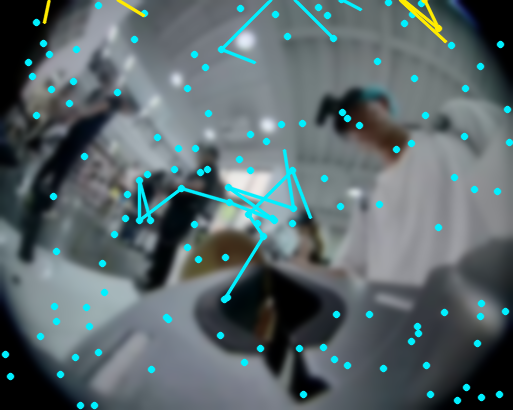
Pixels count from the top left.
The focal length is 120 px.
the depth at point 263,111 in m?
about 4.07 m
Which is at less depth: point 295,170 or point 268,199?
point 295,170
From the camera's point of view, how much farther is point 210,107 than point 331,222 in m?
about 0.99 m
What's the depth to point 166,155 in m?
about 4.77 m
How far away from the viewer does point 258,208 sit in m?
about 4.27 m
